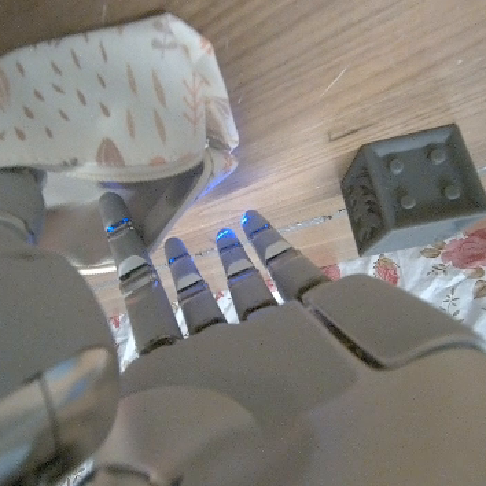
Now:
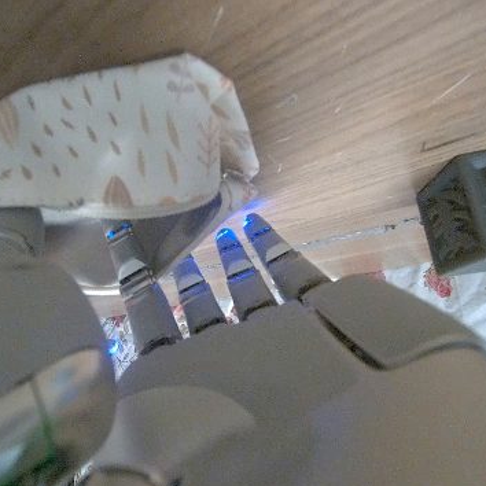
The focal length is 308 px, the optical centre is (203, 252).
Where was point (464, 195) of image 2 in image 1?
[370, 180]
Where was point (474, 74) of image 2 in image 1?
[349, 69]
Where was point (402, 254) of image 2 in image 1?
[349, 246]
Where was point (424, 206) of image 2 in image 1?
[346, 194]
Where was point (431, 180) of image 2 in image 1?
[348, 169]
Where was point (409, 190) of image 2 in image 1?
[333, 179]
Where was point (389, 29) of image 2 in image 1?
[261, 27]
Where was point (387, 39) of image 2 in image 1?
[262, 36]
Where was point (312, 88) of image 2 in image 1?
hidden
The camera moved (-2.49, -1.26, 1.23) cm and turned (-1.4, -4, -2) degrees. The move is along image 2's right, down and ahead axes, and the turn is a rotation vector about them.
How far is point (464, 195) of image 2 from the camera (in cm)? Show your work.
In image 1: (370, 180)
Lens distortion: small, but non-square pixels can throw off triangulation
Estimated depth ≈ 16.5 cm
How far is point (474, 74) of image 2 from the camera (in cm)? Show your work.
In image 1: (349, 69)
Lens distortion: small, but non-square pixels can throw off triangulation
Estimated depth ≈ 11.1 cm
